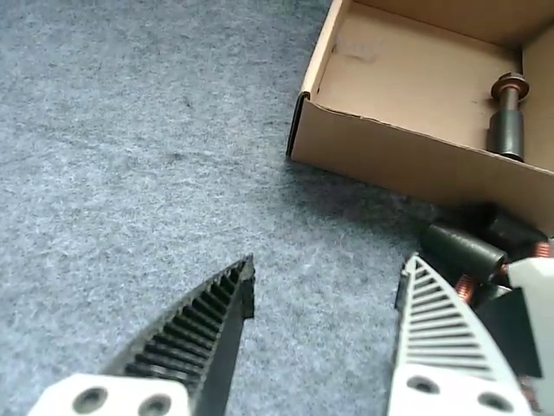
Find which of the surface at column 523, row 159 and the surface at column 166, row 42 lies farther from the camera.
The surface at column 166, row 42

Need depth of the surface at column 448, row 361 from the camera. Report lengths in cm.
~8.2cm

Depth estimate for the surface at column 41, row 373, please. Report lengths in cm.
~15.7cm

